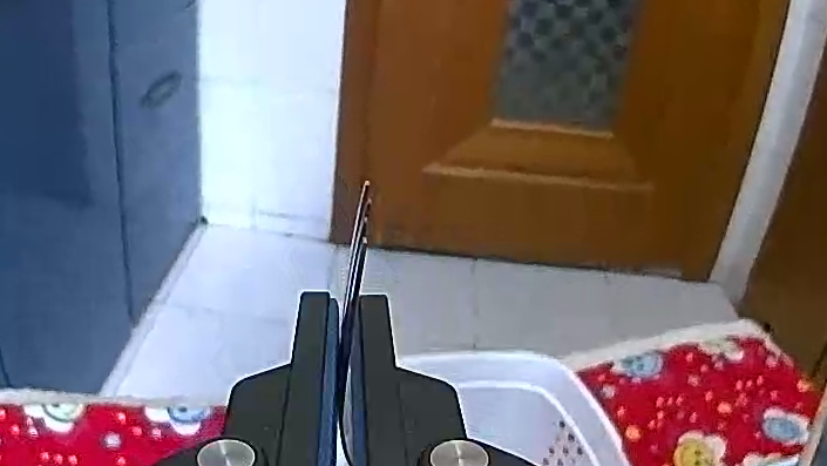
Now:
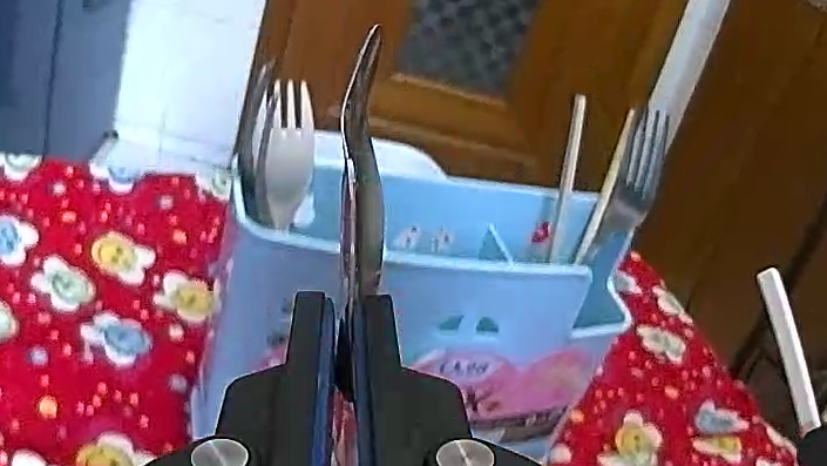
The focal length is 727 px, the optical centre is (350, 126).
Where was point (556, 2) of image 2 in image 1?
[653, 17]
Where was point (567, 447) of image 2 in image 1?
out of view
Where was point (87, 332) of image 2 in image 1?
out of view
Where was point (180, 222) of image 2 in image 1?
out of view
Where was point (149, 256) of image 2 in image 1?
out of view
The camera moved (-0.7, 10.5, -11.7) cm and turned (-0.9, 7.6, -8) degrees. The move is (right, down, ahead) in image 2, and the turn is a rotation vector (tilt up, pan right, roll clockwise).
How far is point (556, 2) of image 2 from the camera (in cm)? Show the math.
Same point in image 1: (653, 17)
Lens distortion: too large to triangulate
Estimated depth ≈ 147.0 cm
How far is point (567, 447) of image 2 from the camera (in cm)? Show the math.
Same point in image 1: out of view, so can't triangulate
Estimated depth ≈ 37.4 cm
